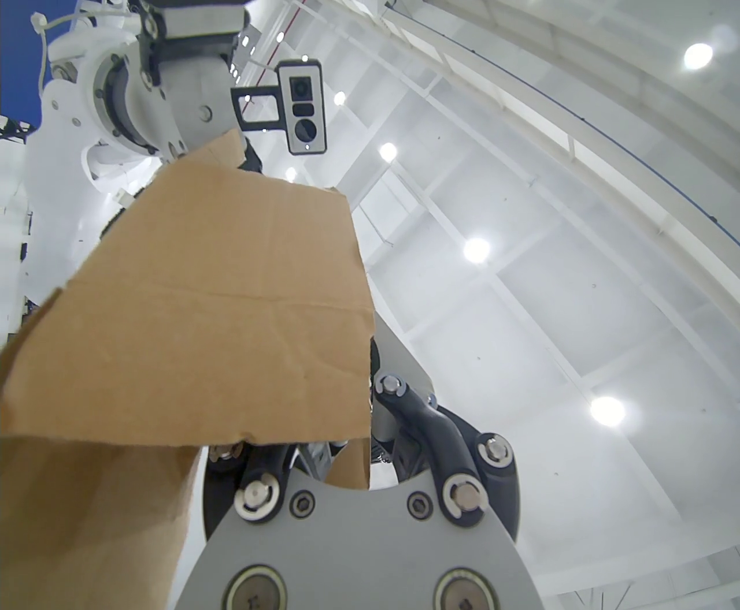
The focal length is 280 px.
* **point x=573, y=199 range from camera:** 423.3cm
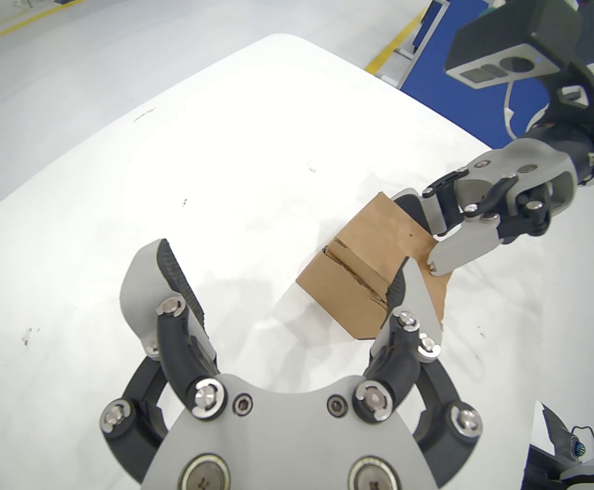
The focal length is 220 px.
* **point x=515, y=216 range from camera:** 13.6cm
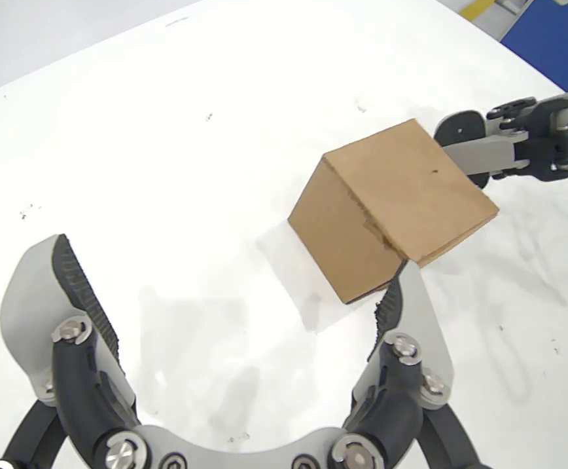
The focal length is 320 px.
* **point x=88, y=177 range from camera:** 22.9cm
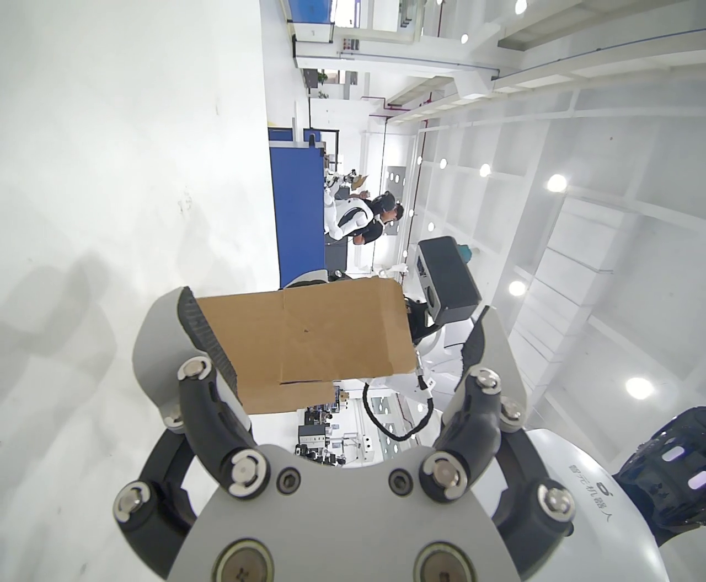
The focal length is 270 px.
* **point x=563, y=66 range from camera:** 348.1cm
